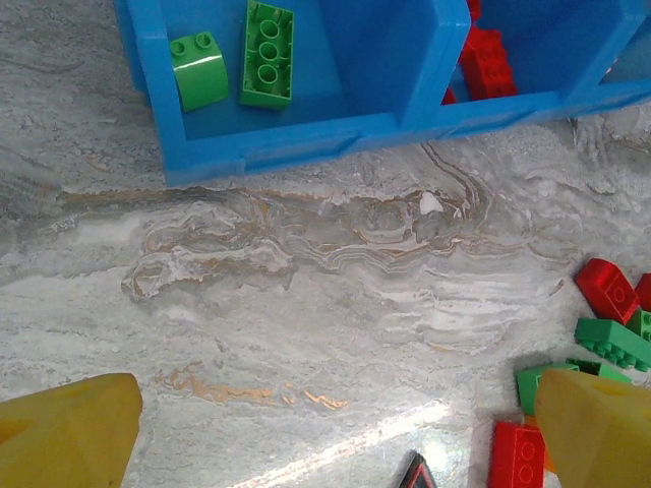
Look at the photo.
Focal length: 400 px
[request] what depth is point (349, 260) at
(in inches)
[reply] Approx. 11in.
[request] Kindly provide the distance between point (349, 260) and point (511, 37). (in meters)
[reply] Approx. 0.23m.
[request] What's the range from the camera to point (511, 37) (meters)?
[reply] Approx. 0.33m.
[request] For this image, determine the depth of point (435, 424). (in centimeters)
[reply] Approx. 30cm.
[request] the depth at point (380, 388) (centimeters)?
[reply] Approx. 28cm.
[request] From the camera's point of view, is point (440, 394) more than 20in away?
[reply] No.
